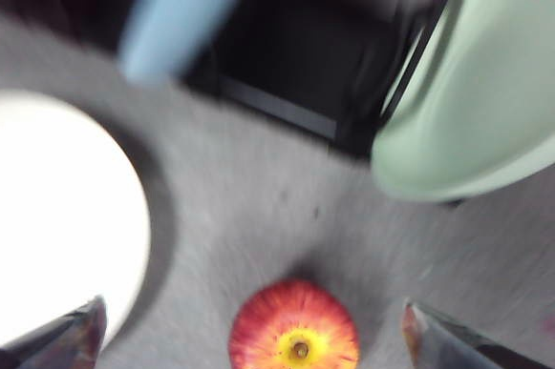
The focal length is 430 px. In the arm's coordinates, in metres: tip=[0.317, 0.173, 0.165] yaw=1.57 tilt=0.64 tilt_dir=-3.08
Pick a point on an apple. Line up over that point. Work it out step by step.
Apple: at (294, 348)
Going straight down, the gripper lands at: (262, 324)
Offset right in the image ≈ 0.016 m
Offset up in the image ≈ -0.011 m
Image right, in the arm's axes = (cos(yaw), sin(yaw)) = (cos(1.57), sin(1.57)) = (0.001, 1.000)
Image up, in the arm's axes = (-sin(yaw), cos(yaw)) = (-1.000, 0.001)
Move = offset right × image right + offset up × image up = 0.016 × (0.001, 1.000) + (-0.011) × (-1.000, 0.001) = (0.011, 0.016) m
New position = tip + move = (0.317, 0.173) + (0.011, 0.016) = (0.328, 0.189) m
Length of the move = √(0.011² + 0.016²) = 0.019 m
Already lined up (within 0.02 m)? 0.019 < 0.02, so yes
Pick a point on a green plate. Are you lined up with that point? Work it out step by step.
Green plate: at (464, 114)
Going straight down, the gripper lands at: (262, 324)
Offset right in the image ≈ 0.106 m
Offset up in the image ≈ 0.108 m
Image right, in the arm's axes = (cos(yaw), sin(yaw)) = (cos(1.57), sin(1.57)) = (0.001, 1.000)
Image up, in the arm's axes = (-sin(yaw), cos(yaw)) = (-1.000, 0.001)
Move = offset right × image right + offset up × image up = 0.106 × (0.001, 1.000) + 0.108 × (-1.000, 0.001) = (-0.108, 0.106) m
New position = tip + move = (0.317, 0.173) + (-0.108, 0.106) = (0.209, 0.279) m
Length of the move = √((-0.108)² + 0.106²) = 0.151 m
Lined up (within 0.02 m)? 0.151 ≥ 0.02, so no
